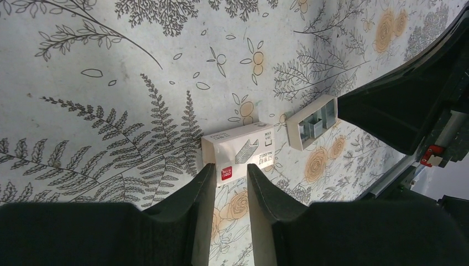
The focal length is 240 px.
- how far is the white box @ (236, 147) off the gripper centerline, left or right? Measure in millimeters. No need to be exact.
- Approximately 3 millimetres right.
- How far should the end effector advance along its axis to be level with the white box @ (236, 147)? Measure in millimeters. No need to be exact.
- Still 13 millimetres.
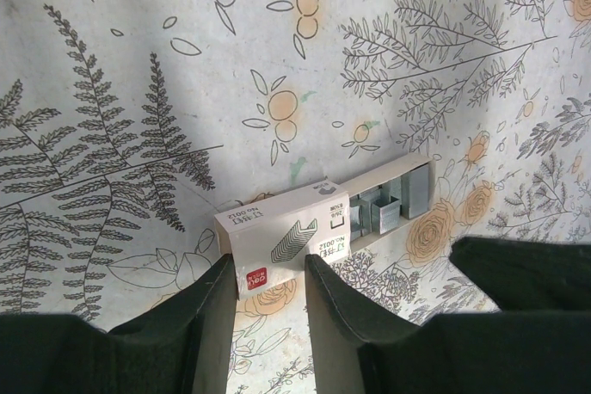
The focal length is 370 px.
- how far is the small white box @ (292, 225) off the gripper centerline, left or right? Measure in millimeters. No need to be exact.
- Approximately 8 millimetres right.
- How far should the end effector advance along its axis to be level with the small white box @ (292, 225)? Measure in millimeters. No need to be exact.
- Still 5 millimetres.
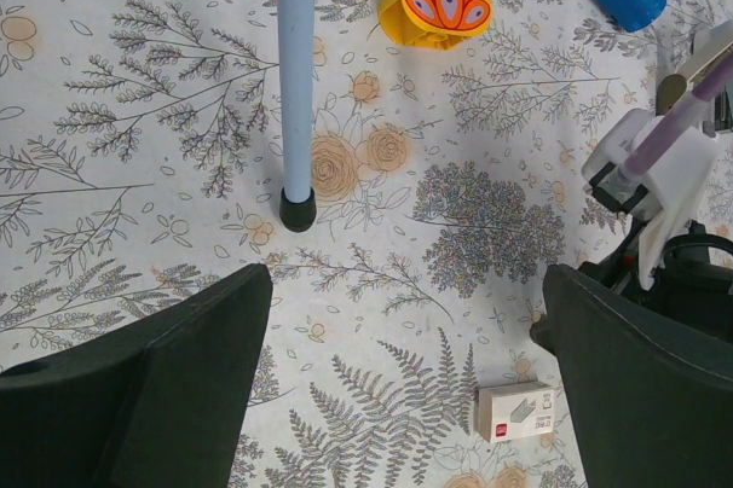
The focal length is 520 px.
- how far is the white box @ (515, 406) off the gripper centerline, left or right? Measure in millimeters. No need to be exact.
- Approximately 68 millimetres right.
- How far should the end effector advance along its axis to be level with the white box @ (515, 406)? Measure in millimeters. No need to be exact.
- Still 37 millimetres.
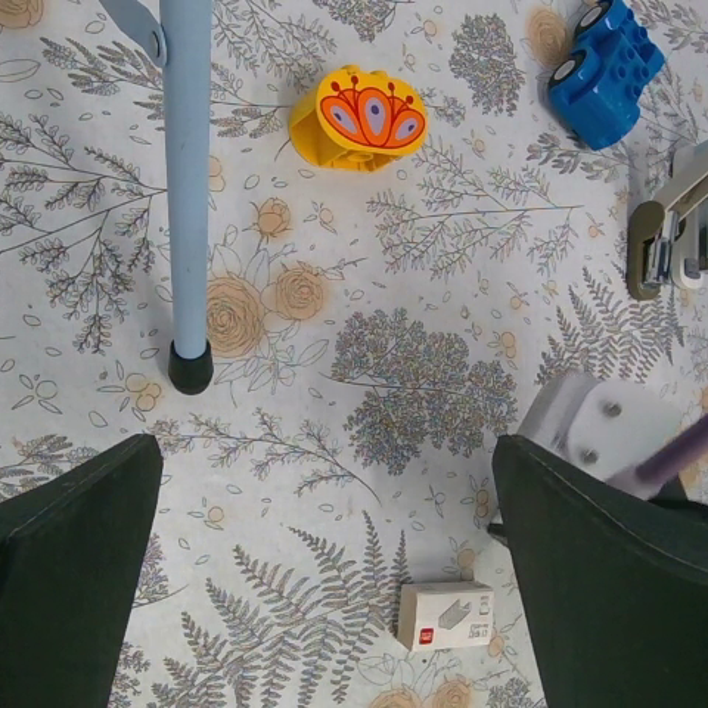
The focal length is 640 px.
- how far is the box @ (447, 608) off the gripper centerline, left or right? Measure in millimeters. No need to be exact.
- Approximately 61 millimetres right.
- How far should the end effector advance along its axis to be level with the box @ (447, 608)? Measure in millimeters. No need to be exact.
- Still 36 millimetres.
